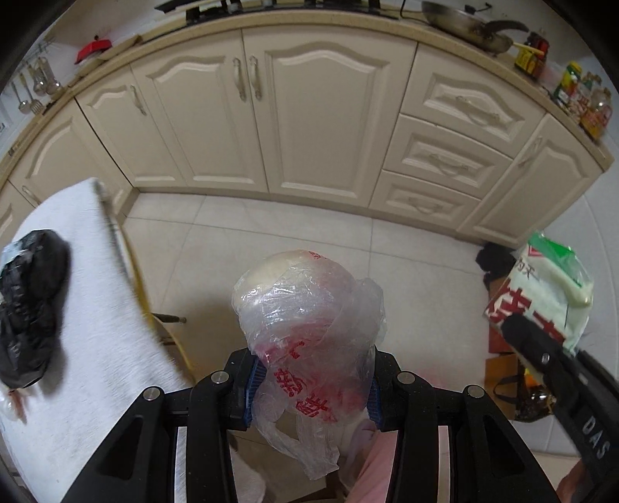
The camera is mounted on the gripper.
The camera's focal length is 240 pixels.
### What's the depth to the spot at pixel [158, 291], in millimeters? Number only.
844

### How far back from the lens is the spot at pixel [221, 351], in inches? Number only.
30

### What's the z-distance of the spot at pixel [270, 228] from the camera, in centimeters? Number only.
95

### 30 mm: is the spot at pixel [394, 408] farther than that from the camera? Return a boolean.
True

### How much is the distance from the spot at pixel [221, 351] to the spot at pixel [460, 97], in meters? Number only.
1.05

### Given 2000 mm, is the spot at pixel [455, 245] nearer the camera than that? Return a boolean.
True

